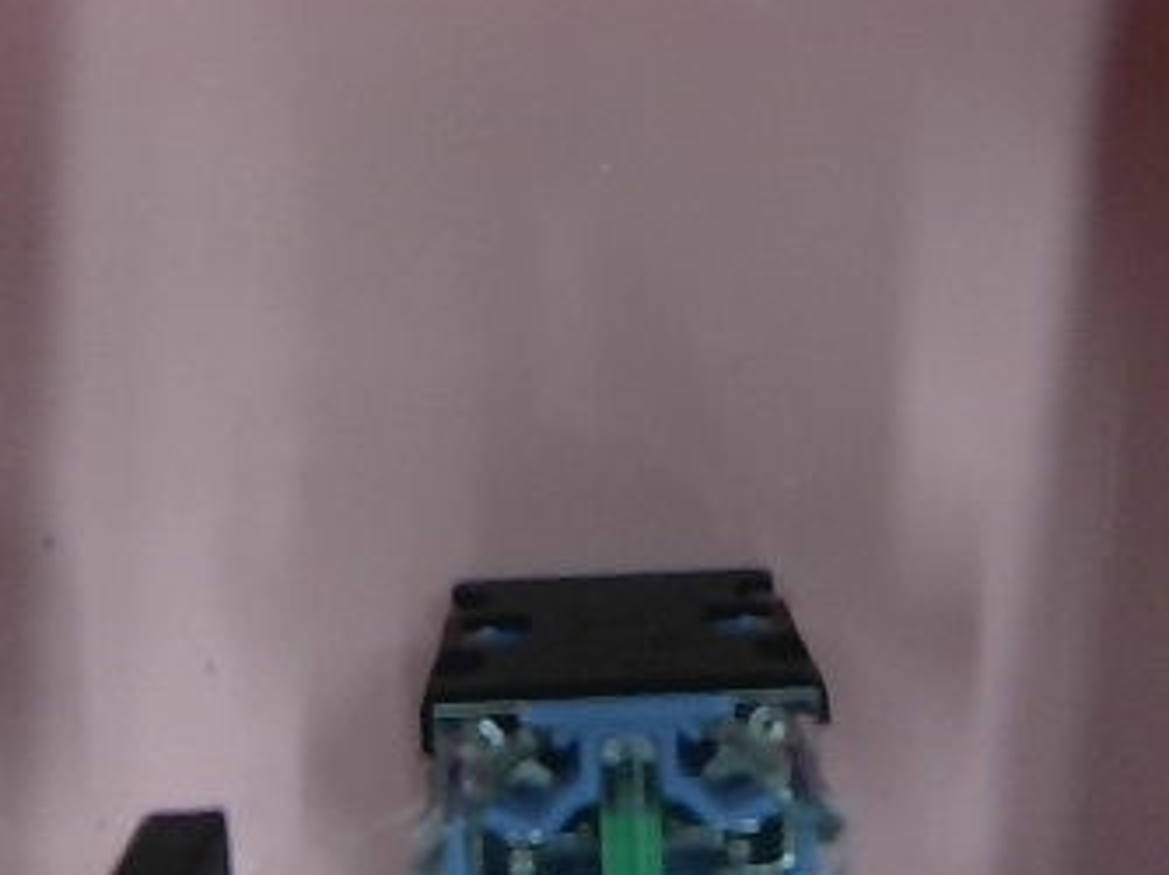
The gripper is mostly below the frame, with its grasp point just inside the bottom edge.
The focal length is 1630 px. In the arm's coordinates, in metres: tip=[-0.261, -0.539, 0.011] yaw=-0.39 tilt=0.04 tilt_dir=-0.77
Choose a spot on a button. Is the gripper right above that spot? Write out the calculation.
Button: pixel (624, 845)
Going straight down, the gripper lands at: (716, 838)
Error right in the image ≈ -0.010 m
Error up in the image ≈ 0.011 m
Image right, in the arm's axes = (cos(yaw), sin(yaw)) = (cos(-0.39), sin(-0.39)) = (0.925, -0.380)
Image up, in the arm's axes = (-sin(yaw), cos(yaw)) = (0.380, 0.925)
Move = error right * image right + error up * image up = -0.010 * (0.925, -0.380) + 0.011 * (0.380, 0.925) = (-0.005, 0.014) m
Goal = tip + move = (-0.261, -0.539) + (-0.005, 0.014) = (-0.266, -0.525) m
Distance to move = sqrt((-0.005)^2 + 0.014^2) = 0.015 m
Lined up (within 0.02 m)? 0.015 < 0.02, so yes
